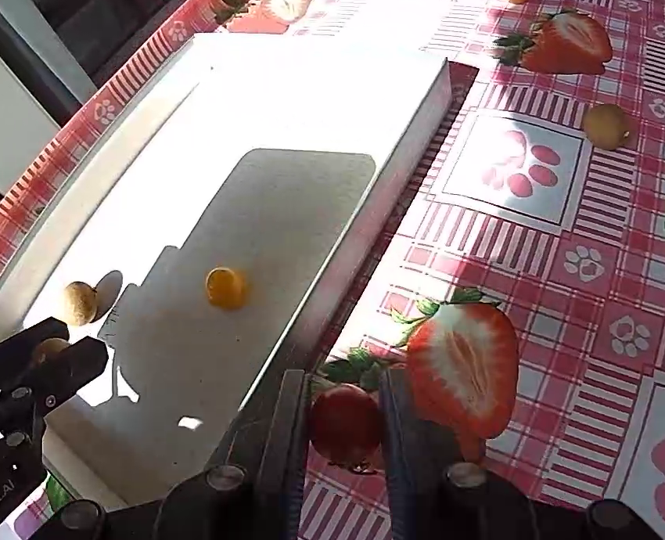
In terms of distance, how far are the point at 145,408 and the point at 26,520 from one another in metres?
0.11

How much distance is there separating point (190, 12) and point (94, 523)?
39.5 centimetres

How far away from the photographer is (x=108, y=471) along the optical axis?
0.21 meters

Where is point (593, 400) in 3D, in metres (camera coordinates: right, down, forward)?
(0.105, 0.053, 0.169)

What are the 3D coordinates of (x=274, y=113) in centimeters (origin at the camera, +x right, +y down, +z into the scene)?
(-3.9, -10.3, 30.4)

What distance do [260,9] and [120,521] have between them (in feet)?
1.39

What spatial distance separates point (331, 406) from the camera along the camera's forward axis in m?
0.12

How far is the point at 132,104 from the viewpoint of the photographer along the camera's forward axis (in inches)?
12.24

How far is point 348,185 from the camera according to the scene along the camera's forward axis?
25.5 centimetres

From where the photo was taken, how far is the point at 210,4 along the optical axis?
1.195ft

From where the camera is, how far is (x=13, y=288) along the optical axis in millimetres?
271

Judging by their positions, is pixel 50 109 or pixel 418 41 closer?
pixel 418 41

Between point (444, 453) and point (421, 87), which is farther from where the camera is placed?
point (421, 87)

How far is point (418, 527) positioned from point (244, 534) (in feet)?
0.09

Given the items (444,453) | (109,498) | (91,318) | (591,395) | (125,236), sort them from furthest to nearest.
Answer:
(125,236), (91,318), (109,498), (591,395), (444,453)

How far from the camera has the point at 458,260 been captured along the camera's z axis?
0.715 feet

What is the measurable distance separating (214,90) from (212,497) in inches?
12.97

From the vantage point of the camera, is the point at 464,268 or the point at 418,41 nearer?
the point at 464,268

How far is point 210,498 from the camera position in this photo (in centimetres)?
6.9

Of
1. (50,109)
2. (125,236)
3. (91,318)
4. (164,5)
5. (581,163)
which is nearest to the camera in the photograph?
(581,163)

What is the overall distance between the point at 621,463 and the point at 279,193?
8.55 inches

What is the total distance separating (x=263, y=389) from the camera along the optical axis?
0.18 meters

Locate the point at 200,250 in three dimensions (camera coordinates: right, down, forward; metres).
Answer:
(-0.074, -0.011, 0.263)
